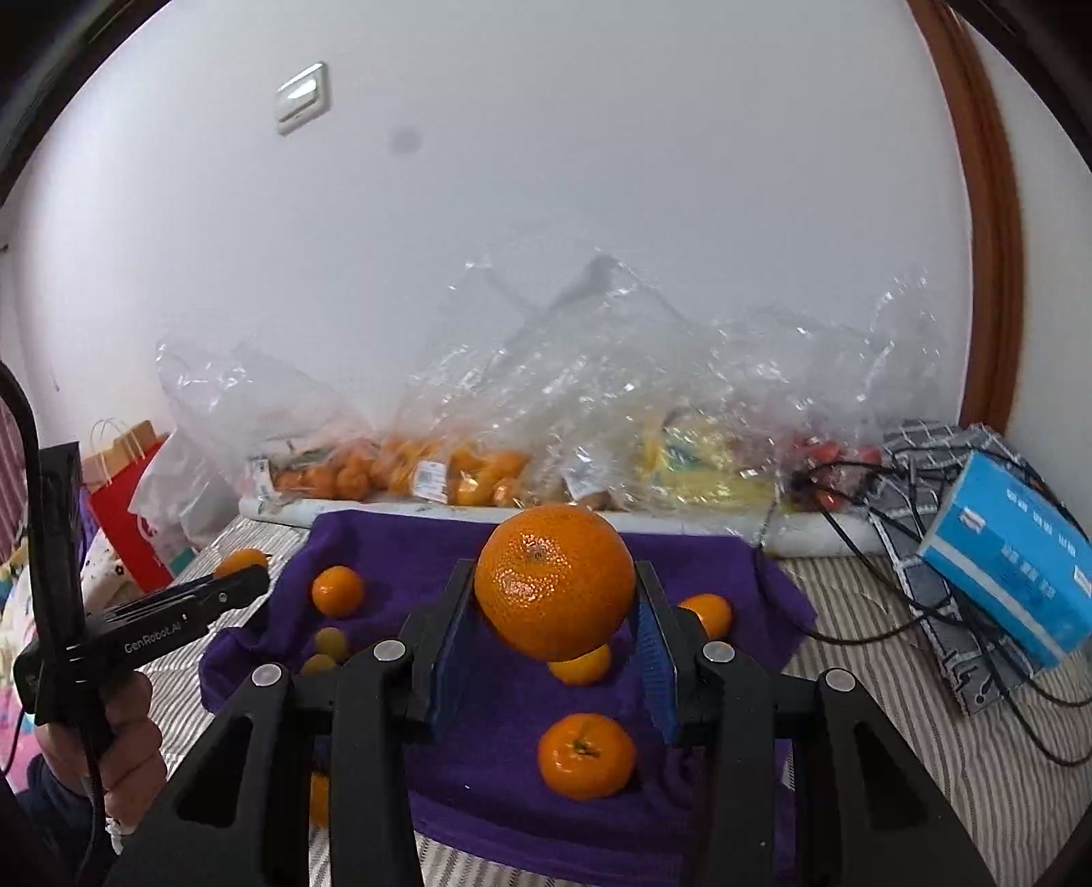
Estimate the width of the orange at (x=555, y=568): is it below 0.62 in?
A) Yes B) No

B

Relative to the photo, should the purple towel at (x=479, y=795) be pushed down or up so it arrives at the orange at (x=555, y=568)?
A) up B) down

A

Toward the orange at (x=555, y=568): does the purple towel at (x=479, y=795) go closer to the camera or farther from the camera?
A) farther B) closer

B

